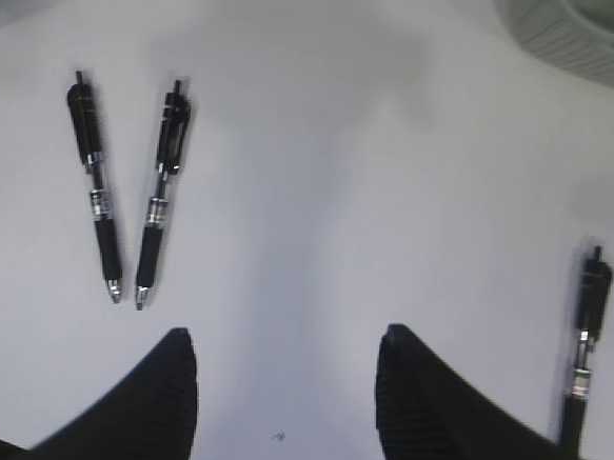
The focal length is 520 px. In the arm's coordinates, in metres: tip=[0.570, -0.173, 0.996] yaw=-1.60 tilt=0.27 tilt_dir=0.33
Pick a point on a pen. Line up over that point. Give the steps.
Pen: pixel (176, 110)
Spot straight below the gripper: (308, 217)
Gap right in the picture ≈ -0.081 m
Gap up in the picture ≈ 0.066 m
Picture right, in the arm's axes = (cos(yaw), sin(yaw)) = (cos(-1.60), sin(-1.60)) = (-0.029, -1.000)
Picture up, in the arm's axes = (-sin(yaw), cos(yaw)) = (1.000, -0.029)
Move = gap right · picture right + gap up · picture up = -0.081 · (-0.029, -1.000) + 0.066 · (1.000, -0.029) = (0.068, 0.079) m
Target = tip + move = (0.570, -0.173) + (0.068, 0.079) = (0.638, -0.094) m
Distance to move = √(0.068² + 0.079²) = 0.104 m
Lined up before the move (within 0.02 m)? 0.104 ≥ 0.02, so no
